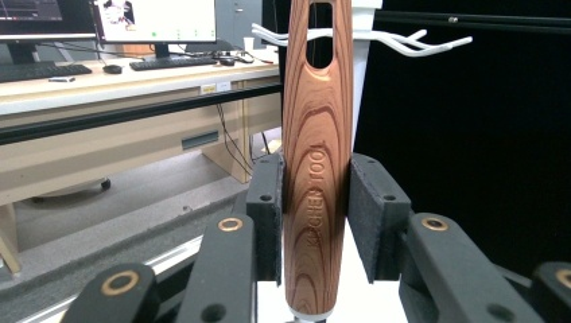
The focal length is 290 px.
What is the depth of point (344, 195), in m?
0.104
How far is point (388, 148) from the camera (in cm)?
121.3
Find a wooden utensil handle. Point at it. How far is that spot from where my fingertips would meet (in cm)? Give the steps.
Where the fingertips would meet: at (310, 181), depth: about 11.4 cm
Wooden utensil handle: at (318, 96), depth: about 9.1 cm
Forward = object depth - fingertip depth = 9.1 - 11.4 = -2.3 cm
Right of the fingertips: about 0.1 cm
Down from the fingertips: about -2.8 cm
Total distance = sqrt(forward^2 + right^2 + down^2) = sqrt((-2.3)^2 + 0.1^2 + (-2.8)^2) = 3.6 cm
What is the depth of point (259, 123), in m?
1.707
